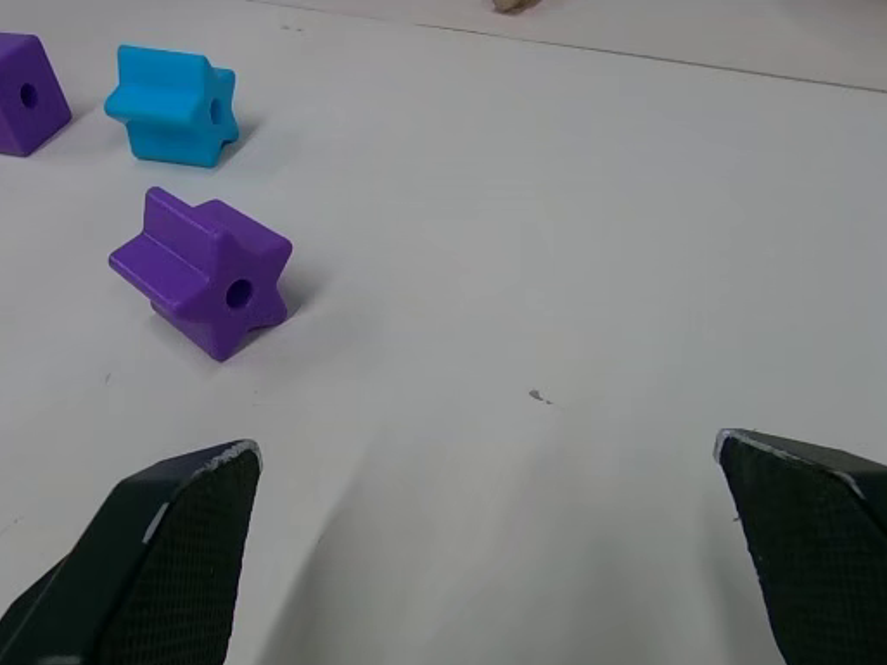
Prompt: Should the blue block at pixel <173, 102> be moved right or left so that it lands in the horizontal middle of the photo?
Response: right

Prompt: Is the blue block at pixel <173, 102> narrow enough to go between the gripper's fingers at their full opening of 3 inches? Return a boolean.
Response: true

